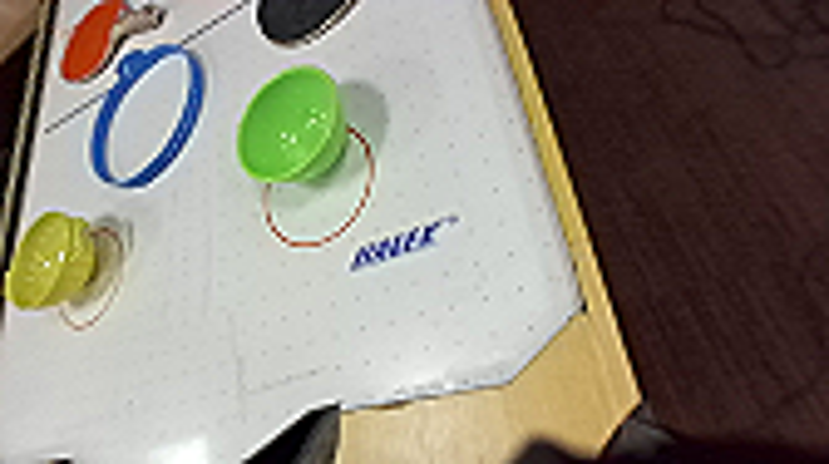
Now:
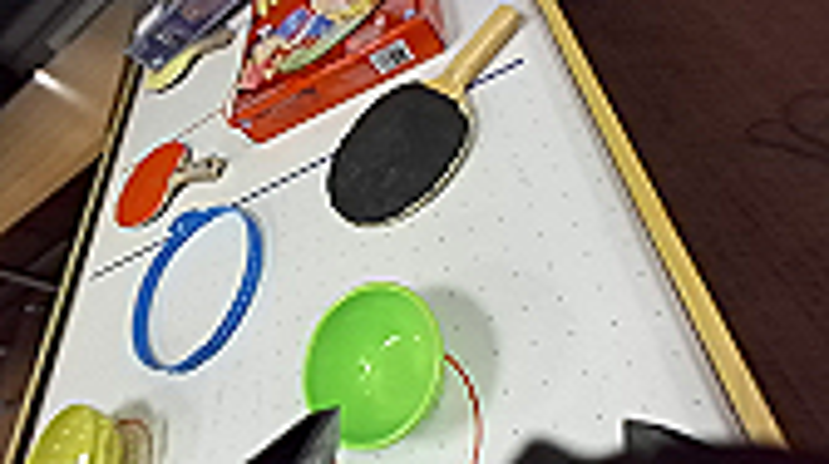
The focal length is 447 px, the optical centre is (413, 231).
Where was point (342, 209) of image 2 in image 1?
[271, 34]
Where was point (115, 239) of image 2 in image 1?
[65, 94]
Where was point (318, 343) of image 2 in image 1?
[248, 120]
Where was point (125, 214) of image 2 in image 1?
[71, 69]
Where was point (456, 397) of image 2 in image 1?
[355, 154]
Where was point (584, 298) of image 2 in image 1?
[449, 70]
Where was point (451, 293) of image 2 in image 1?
[357, 86]
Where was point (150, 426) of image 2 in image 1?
[118, 232]
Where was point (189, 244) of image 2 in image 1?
[138, 86]
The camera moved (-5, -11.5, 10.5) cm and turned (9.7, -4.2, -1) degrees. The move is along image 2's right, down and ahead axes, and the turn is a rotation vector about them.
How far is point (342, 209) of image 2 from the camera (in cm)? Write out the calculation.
Match in image 1: (271, 34)
Lens distortion: small
Corrected for the turn = (271, 34) rotated by (-9.7, 4.2, 1) degrees = (316, 120)
Disparity in y = 120 - 209 = -89 px
Pixels from centre = 120 - 231 = -111 px
Depth = (focal length · move down - pixels from centre · move ahead) / disparity = (447 · (-11.5) - (-111) · 10.5) / (-89) = (-5140.5 - (-1165.5)) / (-89) = -3975 / (-89) = 44.7 cm
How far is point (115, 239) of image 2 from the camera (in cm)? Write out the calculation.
Match in image 1: (65, 94)
Lens distortion: small
Corrected for the turn = (65, 94) rotated by (-9.7, 4.2, 1) degrees = (127, 173)
Disparity in y = 173 - 239 = -66 px
Pixels from centre = 173 - 231 = -58 px
Depth = (focal length · move down - pixels from centre · move ahead) / disparity = (447 · (-11.5) - (-58) · 10.5) / (-66) = (-5140.5 - (-609)) / (-66) = -4531.5 / (-66) = 68.7 cm
